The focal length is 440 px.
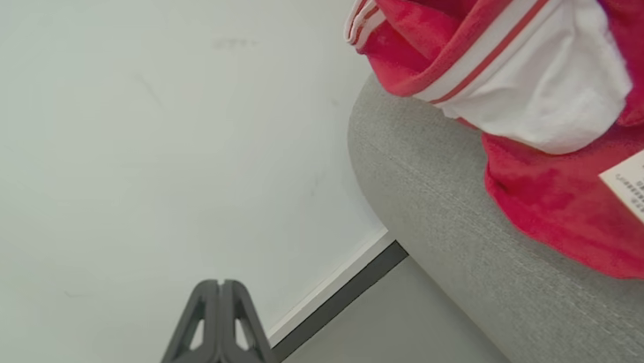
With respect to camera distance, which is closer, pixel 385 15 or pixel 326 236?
pixel 385 15

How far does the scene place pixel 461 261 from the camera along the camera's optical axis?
0.296m

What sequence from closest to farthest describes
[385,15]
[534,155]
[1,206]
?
[534,155] → [385,15] → [1,206]

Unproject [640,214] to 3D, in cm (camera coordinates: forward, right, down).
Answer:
(17.4, 11.1, 1.3)

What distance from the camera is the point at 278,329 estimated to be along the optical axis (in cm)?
71.2

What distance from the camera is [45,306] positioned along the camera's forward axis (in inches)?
22.32

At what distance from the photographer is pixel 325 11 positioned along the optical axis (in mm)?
568

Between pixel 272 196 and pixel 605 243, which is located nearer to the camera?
pixel 605 243

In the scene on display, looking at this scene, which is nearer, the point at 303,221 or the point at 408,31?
the point at 408,31

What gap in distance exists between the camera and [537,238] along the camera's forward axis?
0.217 m

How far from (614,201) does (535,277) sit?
2.09 inches

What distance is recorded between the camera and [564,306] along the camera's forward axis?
219mm

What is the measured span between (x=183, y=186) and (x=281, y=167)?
0.142 m

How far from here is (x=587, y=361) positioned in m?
0.209

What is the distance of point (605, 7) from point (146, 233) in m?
0.541

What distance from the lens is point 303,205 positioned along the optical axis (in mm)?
650

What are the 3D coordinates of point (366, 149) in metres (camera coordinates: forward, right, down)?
(0.424, 0.037, -0.028)

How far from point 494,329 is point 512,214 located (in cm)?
9.7

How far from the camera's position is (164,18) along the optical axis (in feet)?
1.663

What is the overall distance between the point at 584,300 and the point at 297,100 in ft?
1.450

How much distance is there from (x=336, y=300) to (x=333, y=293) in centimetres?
1.9

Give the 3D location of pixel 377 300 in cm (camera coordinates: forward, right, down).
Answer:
(73.3, 9.1, 19.9)

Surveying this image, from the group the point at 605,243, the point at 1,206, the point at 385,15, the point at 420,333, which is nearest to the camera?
the point at 605,243
